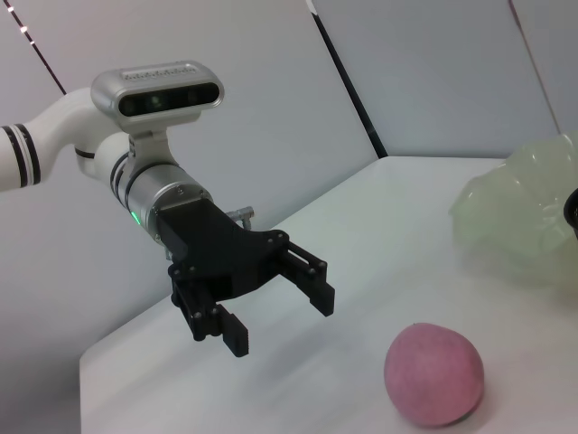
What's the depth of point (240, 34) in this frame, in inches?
34.2 inches.
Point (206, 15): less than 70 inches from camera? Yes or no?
Yes.
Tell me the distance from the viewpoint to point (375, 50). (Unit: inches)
32.5 inches.
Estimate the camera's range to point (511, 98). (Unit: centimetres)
64.1 centimetres.
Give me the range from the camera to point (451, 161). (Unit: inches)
31.3 inches.
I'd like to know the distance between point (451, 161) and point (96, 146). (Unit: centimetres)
50.3 centimetres.
